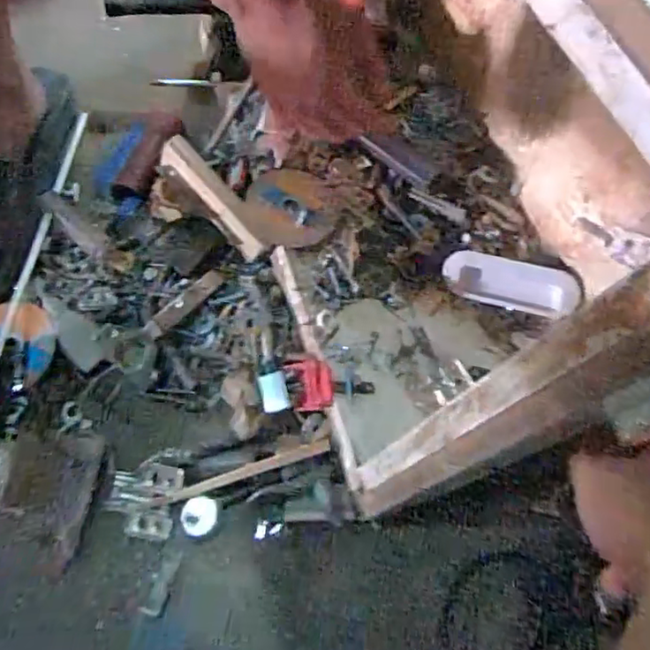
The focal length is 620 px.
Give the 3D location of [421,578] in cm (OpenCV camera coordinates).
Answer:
(6.7, 17.4, 48.9)

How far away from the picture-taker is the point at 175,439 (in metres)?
0.505

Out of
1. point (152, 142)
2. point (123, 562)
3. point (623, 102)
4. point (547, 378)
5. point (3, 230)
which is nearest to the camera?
point (623, 102)

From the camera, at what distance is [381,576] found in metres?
0.491

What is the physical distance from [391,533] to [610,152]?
1.111 feet

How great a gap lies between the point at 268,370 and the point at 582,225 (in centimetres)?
28.7

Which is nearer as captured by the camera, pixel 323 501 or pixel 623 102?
pixel 623 102

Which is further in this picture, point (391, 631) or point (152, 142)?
point (152, 142)

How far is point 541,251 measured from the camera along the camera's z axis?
568 millimetres

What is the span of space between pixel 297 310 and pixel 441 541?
19.9 centimetres

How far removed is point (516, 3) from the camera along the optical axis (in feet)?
1.736

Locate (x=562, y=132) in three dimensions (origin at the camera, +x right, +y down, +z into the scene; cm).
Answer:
(20.1, -16.6, 52.0)

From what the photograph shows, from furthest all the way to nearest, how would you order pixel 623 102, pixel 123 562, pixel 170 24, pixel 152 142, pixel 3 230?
1. pixel 170 24
2. pixel 152 142
3. pixel 3 230
4. pixel 123 562
5. pixel 623 102

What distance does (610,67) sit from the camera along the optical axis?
206mm

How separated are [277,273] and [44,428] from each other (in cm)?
22.4

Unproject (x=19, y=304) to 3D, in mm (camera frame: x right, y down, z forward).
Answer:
(-253, -20, 504)

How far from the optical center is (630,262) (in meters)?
0.496

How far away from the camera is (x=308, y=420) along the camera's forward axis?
50.7 centimetres

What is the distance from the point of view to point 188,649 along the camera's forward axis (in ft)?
1.518

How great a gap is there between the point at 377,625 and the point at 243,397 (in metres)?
0.182

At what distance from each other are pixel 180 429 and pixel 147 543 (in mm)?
81

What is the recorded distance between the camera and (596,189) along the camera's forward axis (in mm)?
508

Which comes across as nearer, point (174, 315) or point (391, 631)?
point (391, 631)
